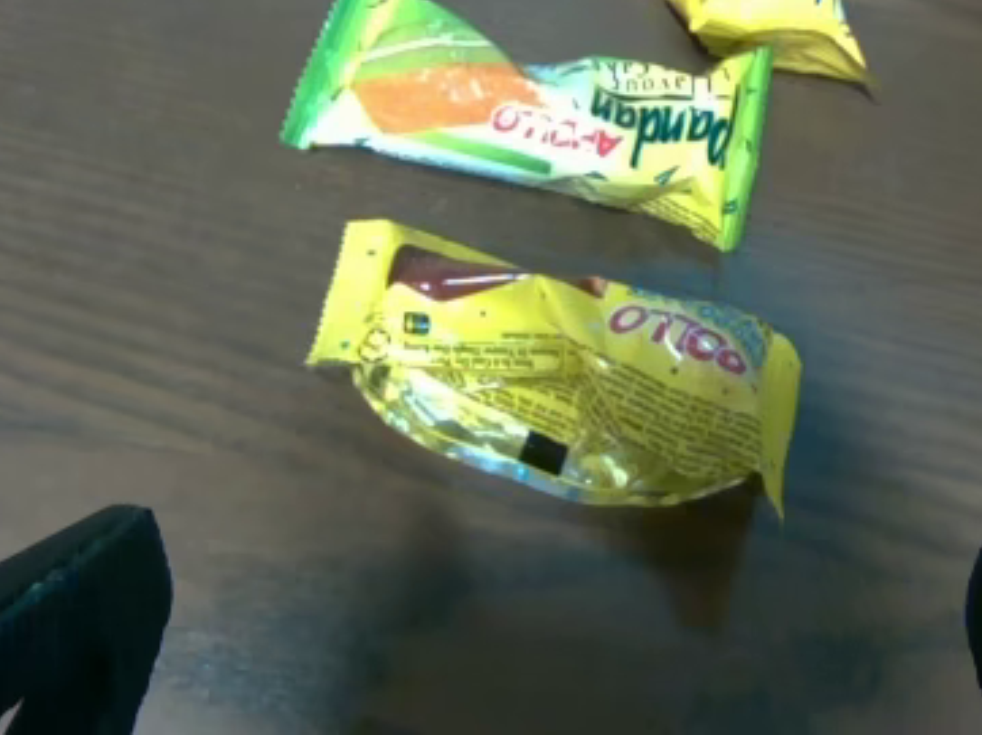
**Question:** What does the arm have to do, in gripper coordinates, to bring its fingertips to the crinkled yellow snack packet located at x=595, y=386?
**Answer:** 0.7 centimetres to the right / 3.5 centimetres down / 8.3 centimetres forward

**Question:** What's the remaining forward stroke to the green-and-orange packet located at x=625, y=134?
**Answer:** 14.3 centimetres

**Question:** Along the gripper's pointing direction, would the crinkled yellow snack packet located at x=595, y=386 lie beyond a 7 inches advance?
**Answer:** no

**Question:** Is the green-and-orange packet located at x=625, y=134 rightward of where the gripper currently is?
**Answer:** yes

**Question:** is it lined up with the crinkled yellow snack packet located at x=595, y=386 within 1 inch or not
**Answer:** no

